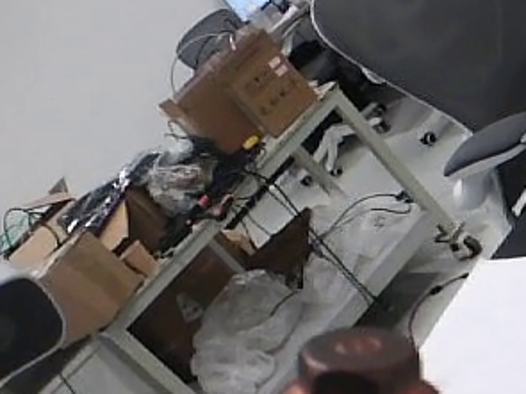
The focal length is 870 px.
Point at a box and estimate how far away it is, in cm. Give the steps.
Position in the image: (88, 280)
Opposite edges: (51, 254), (111, 320)
Size in pixels = √((111 - 51)² + (320 - 254)²) = 89 px
Real size ≈ 20.1 cm
Depth = focal length · real size / size in pixels = 870 · 20.1 / 89 = 196.5 cm
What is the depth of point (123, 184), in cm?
220.2
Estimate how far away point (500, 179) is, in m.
1.31
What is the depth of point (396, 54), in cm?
140.3
